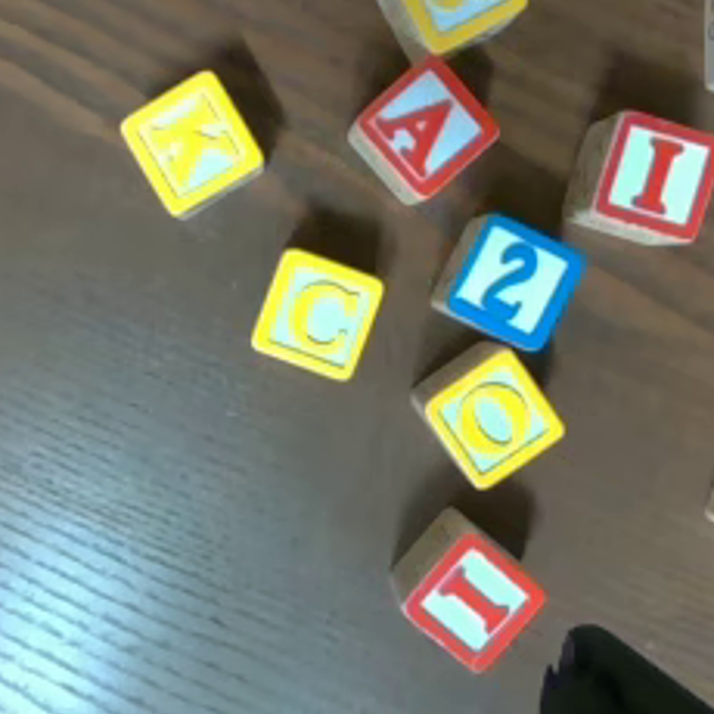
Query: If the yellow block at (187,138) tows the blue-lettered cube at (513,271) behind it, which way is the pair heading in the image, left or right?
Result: left
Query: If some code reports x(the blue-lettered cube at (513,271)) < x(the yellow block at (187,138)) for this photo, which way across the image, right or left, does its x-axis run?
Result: left
